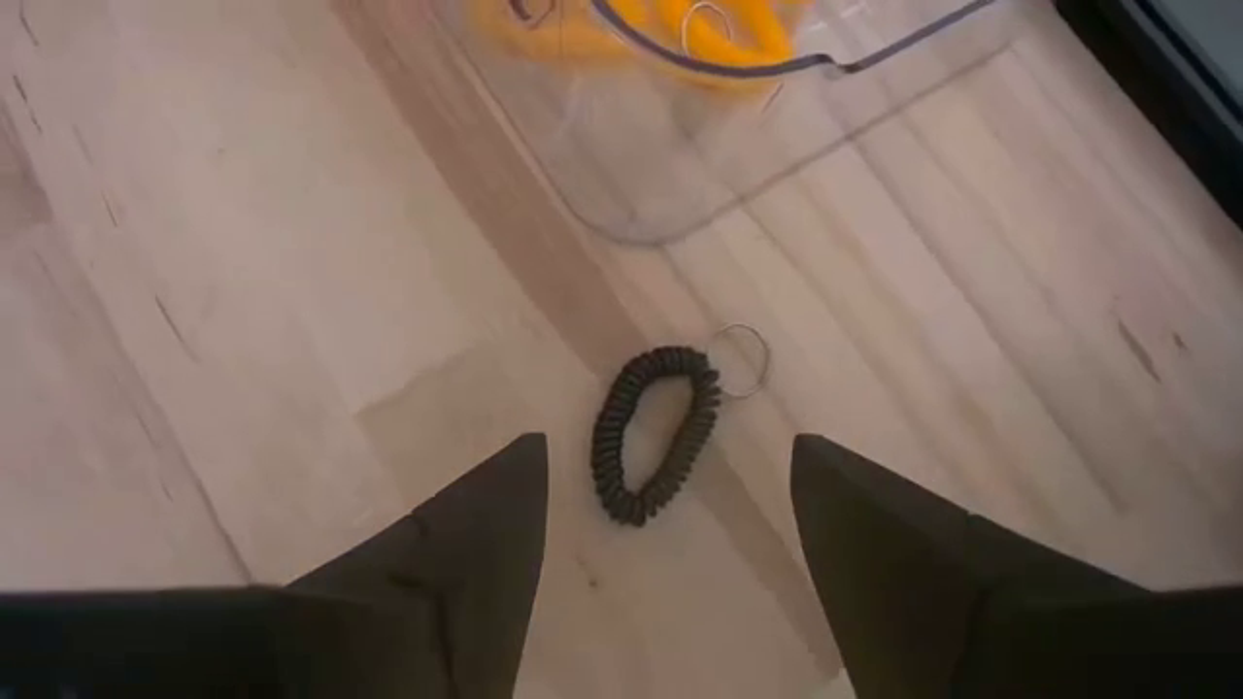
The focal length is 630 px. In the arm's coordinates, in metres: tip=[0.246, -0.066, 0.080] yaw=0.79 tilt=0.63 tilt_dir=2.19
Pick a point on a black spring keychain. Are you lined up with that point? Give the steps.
Black spring keychain: pixel (671, 362)
Going straight down, the gripper lands at: (613, 488)
Error right in the image ~ 0.019 m
Error up in the image ~ 0.042 m
Image right, in the arm's axes = (cos(yaw), sin(yaw)) = (cos(0.79), sin(0.79)) = (0.704, 0.710)
Image up, in the arm's axes = (-sin(yaw), cos(yaw)) = (-0.710, 0.704)
Move = error right * image right + error up * image up = 0.019 * (0.704, 0.710) + 0.042 * (-0.710, 0.704) = (-0.016, 0.043) m
Goal = tip + move = (0.246, -0.066) + (-0.016, 0.043) = (0.230, -0.023) m
Length of the move = sqrt((-0.016)**2 + 0.043**2) = 0.046 m
Lined up (within 0.02 m)? 0.046 >= 0.02, so no
